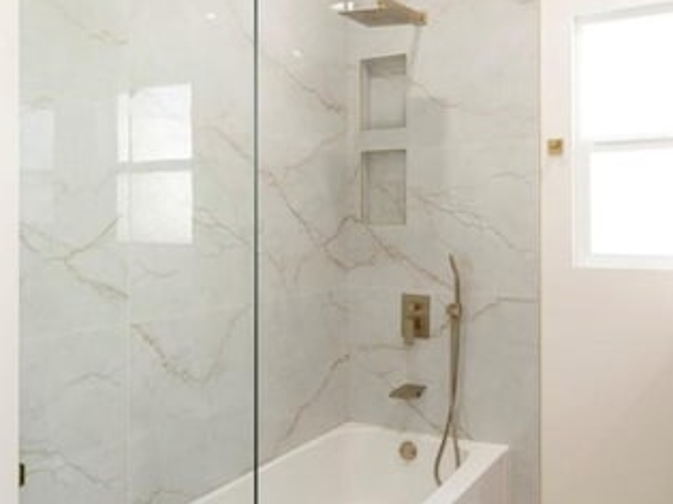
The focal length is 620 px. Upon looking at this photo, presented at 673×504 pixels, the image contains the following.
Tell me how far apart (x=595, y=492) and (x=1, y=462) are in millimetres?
2036

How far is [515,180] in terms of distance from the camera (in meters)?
2.50

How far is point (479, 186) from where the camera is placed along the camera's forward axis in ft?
8.46

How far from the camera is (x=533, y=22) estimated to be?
245 cm

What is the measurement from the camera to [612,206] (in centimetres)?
243

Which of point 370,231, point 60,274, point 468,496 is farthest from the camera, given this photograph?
point 370,231

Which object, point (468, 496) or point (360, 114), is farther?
point (360, 114)

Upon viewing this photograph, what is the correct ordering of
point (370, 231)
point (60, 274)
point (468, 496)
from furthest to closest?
point (370, 231)
point (468, 496)
point (60, 274)

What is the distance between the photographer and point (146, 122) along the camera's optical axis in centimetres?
186

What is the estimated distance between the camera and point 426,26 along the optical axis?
106 inches

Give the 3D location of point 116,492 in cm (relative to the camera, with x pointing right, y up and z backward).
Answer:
(-62, -68, -181)

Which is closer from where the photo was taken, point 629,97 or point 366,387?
point 629,97

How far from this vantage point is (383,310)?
281 centimetres

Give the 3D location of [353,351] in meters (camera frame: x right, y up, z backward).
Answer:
(0.09, -0.46, -2.88)

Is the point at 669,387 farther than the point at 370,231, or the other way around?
the point at 370,231

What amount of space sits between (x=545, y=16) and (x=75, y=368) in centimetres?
211

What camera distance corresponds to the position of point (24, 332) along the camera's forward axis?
1593 mm

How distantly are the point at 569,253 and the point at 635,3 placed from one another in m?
0.97

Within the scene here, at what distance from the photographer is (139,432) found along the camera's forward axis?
186 cm

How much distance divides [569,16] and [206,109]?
4.86 ft

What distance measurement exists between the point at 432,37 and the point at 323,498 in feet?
6.59

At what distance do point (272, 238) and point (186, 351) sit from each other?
0.66m

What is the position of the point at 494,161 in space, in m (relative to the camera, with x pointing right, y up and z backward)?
(0.66, 0.38, -2.54)
